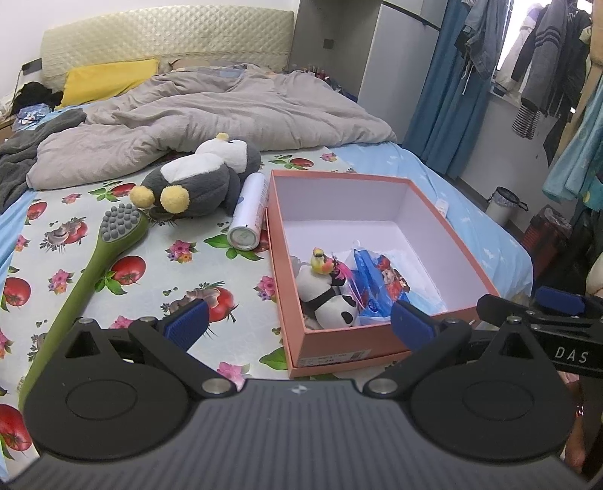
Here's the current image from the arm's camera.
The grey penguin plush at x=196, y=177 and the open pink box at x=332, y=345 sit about 369 mm from each other.
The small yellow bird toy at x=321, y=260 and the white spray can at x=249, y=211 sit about 195 mm from each other.
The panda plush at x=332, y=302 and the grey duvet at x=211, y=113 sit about 677 mm from each other.
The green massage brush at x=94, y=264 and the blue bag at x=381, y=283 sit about 466 mm from each other.
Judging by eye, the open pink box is 292 mm from the camera.
